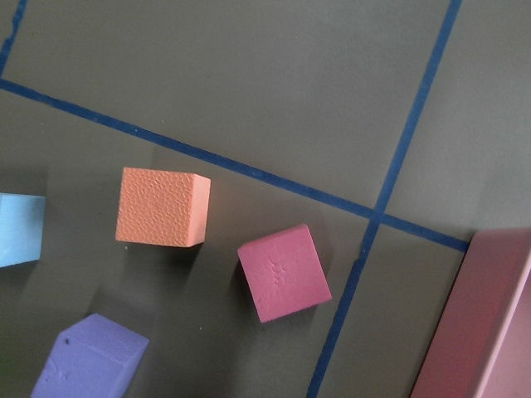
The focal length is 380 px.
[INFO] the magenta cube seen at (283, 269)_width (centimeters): 5.9
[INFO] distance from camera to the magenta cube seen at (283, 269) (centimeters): 30.5
